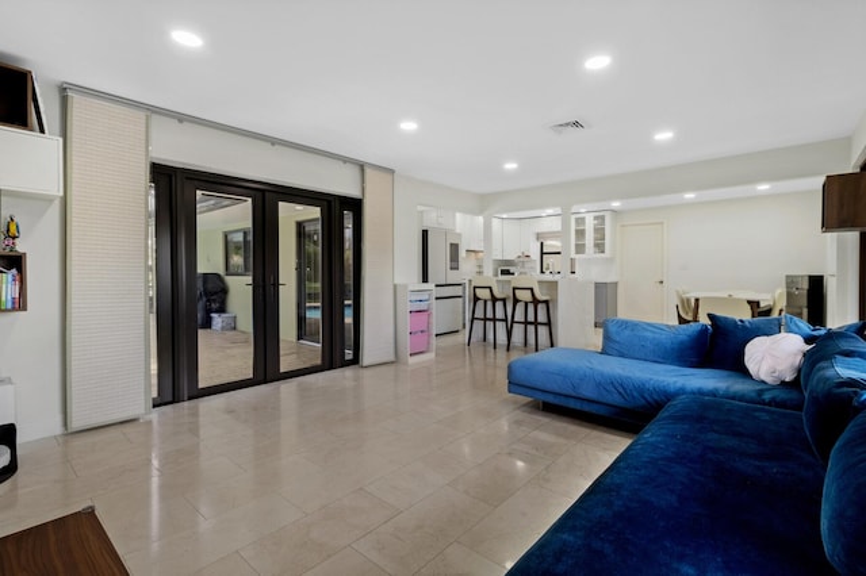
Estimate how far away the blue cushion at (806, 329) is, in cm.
284.4
